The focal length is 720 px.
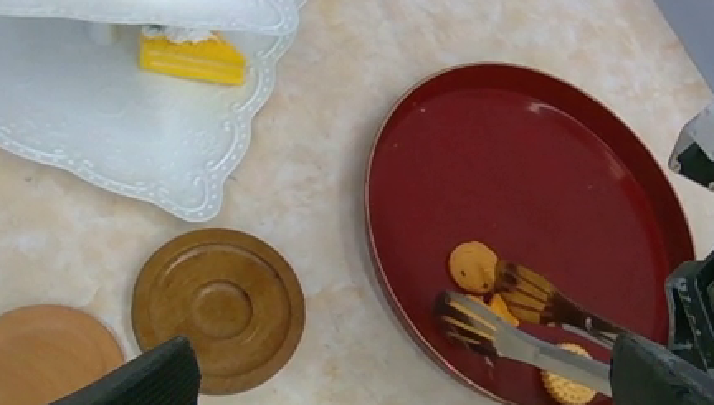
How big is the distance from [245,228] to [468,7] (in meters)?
0.32

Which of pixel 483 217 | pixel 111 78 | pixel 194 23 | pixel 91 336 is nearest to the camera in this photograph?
pixel 194 23

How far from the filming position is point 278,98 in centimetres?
55.8

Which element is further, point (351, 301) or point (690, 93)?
point (690, 93)

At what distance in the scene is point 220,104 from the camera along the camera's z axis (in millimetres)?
529

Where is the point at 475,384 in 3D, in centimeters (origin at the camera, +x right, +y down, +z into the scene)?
(8.1, 12.4, 47.7)

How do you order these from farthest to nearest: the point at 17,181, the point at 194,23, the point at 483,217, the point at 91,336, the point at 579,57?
the point at 579,57 → the point at 483,217 → the point at 17,181 → the point at 91,336 → the point at 194,23

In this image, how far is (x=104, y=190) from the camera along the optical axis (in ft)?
1.58

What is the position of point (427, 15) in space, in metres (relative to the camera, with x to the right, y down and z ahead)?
(0.064, -0.165, 0.649)

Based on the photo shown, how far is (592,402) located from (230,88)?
35.5cm

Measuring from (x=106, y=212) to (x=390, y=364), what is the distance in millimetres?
214

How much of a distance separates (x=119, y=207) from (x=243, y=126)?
101 mm

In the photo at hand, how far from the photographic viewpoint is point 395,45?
620mm

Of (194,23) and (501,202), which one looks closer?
(194,23)

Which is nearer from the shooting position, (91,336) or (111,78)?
(91,336)

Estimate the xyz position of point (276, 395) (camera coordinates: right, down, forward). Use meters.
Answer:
(-0.051, 0.125, 0.457)

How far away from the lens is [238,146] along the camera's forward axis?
0.51m

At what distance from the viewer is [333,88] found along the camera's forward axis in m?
0.58

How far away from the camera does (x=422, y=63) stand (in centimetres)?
62.2

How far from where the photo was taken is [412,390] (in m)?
0.49

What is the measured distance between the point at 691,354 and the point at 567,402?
192mm

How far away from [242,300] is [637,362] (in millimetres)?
368

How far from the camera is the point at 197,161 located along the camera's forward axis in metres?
0.50
